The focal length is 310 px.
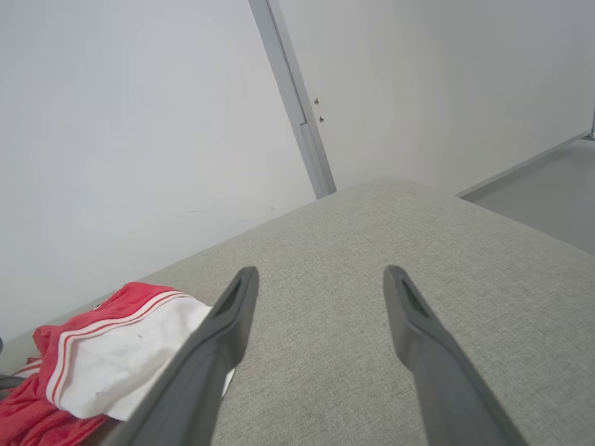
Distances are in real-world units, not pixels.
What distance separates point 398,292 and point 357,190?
417 millimetres

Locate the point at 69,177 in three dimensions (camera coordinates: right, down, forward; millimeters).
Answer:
(-382, -76, 522)

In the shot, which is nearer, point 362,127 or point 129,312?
point 129,312

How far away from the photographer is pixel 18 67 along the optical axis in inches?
17.97

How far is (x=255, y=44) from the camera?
0.554 metres

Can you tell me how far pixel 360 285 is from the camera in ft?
0.952

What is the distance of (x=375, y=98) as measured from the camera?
695mm

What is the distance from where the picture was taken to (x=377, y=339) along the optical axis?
23.8 cm

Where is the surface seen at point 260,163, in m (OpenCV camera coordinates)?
(-0.075, -0.120, 0.621)

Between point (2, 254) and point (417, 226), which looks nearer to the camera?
point (417, 226)

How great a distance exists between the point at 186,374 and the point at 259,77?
0.591 m

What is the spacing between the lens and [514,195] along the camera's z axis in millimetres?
997

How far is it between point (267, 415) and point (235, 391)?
35 millimetres

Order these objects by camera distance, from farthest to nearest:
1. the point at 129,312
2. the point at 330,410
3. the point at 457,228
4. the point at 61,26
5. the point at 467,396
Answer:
the point at 61,26, the point at 457,228, the point at 129,312, the point at 330,410, the point at 467,396

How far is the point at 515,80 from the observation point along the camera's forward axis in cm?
80.9

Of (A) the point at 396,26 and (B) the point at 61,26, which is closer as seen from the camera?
(B) the point at 61,26

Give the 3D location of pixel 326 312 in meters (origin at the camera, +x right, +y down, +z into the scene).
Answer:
(0.026, 0.081, 0.276)

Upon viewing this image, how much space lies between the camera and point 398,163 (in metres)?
0.774

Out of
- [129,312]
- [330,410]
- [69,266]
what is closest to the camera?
[330,410]

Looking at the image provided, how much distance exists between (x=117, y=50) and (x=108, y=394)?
0.505m

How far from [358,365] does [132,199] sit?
0.505 meters

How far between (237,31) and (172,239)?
0.402 m

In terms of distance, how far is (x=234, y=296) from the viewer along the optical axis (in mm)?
94
